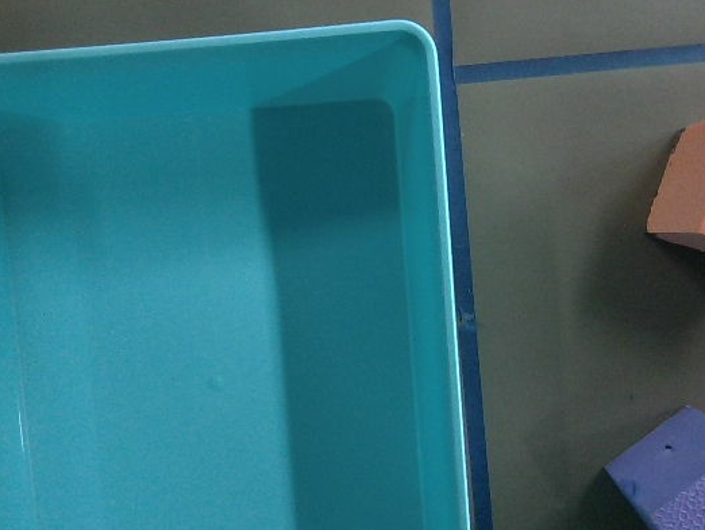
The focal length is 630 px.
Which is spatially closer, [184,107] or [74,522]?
[184,107]

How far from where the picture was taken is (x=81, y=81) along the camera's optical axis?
0.891ft

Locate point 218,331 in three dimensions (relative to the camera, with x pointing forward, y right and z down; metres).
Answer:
(0.353, -0.075, 0.037)

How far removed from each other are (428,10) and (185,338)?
0.226 meters

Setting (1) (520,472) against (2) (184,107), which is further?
(1) (520,472)

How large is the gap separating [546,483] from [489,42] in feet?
0.821

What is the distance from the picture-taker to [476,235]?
1.152 ft

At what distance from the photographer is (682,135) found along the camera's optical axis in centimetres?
34.2

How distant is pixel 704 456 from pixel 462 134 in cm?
20.7

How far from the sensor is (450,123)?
348mm

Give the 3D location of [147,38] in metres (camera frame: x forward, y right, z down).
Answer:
(0.343, -0.112, -0.125)

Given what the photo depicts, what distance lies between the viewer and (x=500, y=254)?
35.2cm

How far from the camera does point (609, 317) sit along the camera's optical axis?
354mm

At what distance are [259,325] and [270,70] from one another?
0.466ft

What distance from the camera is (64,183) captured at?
1.138 ft

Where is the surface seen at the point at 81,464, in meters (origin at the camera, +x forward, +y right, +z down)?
(0.359, -0.154, 0.113)

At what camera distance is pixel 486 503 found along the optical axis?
36.3 centimetres

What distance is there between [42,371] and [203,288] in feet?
0.335

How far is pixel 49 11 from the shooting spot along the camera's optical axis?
0.342 meters

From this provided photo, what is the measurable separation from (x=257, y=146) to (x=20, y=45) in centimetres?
14.2
